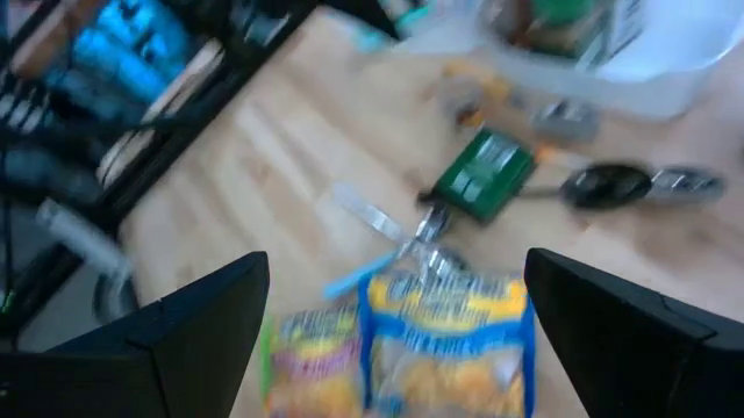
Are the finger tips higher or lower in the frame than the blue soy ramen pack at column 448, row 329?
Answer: higher
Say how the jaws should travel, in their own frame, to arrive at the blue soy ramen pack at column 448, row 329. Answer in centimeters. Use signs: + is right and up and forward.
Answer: 5, -14, 14
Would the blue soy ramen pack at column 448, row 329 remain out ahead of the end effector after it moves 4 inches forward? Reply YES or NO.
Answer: YES
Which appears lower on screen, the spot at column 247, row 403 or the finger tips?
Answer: the spot at column 247, row 403
